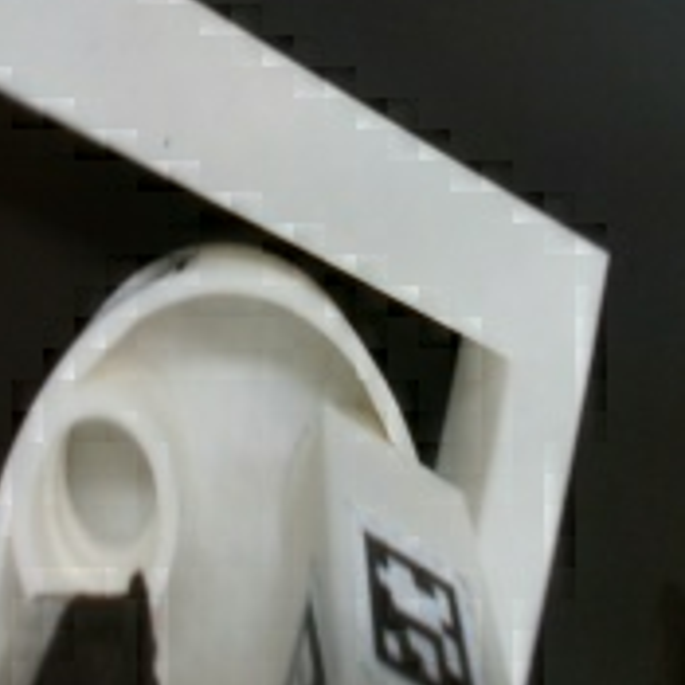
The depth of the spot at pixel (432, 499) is 5 inches.
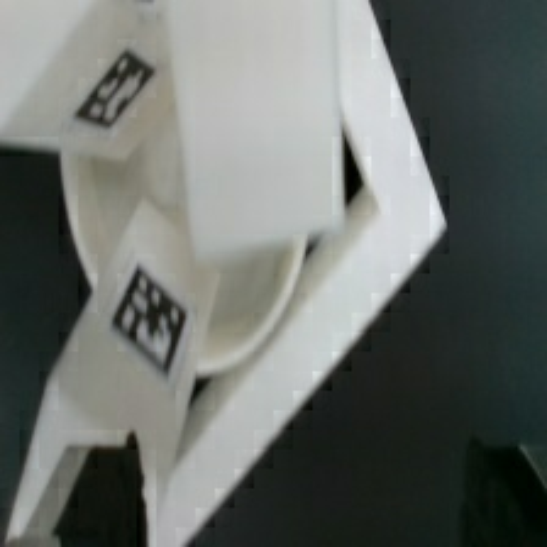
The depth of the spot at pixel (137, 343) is 5 inches.
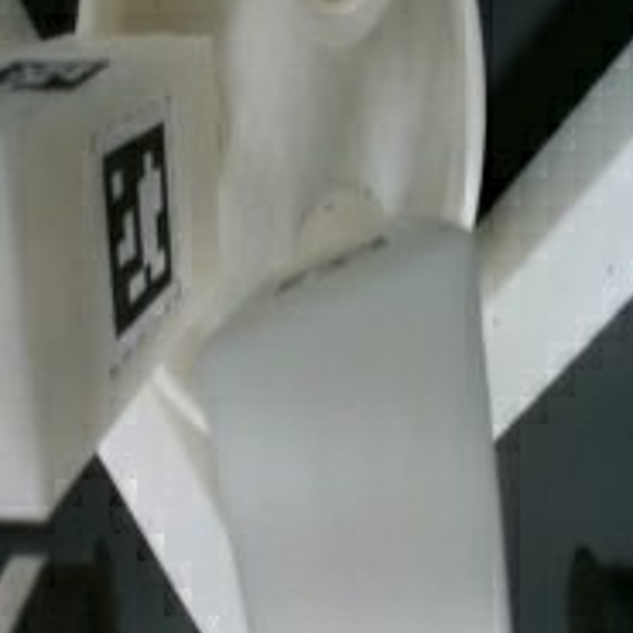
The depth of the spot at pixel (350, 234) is 6 inches.
